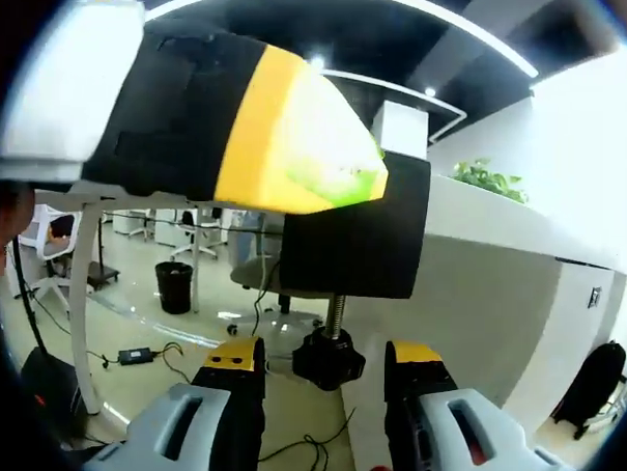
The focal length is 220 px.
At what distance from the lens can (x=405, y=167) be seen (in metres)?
0.068

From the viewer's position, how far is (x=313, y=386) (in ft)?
2.571

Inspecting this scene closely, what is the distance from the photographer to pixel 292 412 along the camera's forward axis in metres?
0.618

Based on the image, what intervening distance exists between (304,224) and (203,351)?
3.707ft

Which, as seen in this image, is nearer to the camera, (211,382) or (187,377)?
(211,382)

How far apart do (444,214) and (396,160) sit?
0.092 ft

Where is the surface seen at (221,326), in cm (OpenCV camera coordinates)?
(-56.0, 54.0, 115.5)

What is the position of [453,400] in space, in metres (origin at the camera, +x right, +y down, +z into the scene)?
(0.043, 0.053, 0.044)

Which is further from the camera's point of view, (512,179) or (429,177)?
(512,179)

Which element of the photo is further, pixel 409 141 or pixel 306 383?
pixel 409 141

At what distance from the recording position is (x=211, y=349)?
0.914 metres

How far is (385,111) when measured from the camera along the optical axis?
2804 mm

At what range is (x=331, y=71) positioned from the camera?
8.116 feet

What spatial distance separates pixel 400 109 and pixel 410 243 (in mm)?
3595

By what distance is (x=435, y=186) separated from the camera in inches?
2.81

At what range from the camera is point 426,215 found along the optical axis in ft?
0.227

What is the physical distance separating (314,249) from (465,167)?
96.4cm

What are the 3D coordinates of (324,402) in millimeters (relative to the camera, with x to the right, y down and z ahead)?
(33, 665, 692)

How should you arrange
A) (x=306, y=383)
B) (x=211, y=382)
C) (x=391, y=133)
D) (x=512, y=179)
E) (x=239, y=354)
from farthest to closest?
(x=391, y=133)
(x=306, y=383)
(x=512, y=179)
(x=239, y=354)
(x=211, y=382)

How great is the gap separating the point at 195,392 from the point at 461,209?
120mm

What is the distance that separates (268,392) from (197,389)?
2.913 ft

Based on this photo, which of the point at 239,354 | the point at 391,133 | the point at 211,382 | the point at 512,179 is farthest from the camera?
the point at 391,133

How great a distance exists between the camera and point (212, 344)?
95.1cm
